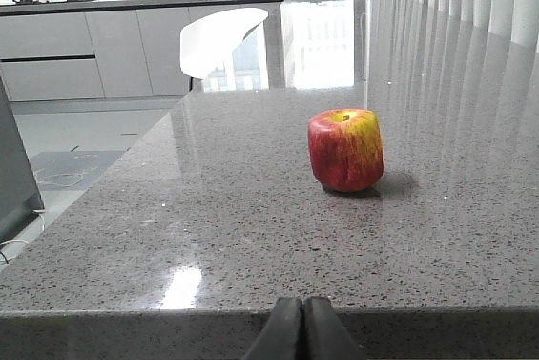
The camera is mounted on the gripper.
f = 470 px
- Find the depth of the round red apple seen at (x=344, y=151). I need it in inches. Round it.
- Depth: 15 in.
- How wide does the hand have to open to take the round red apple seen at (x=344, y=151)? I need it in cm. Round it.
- I'd put it at 6 cm.
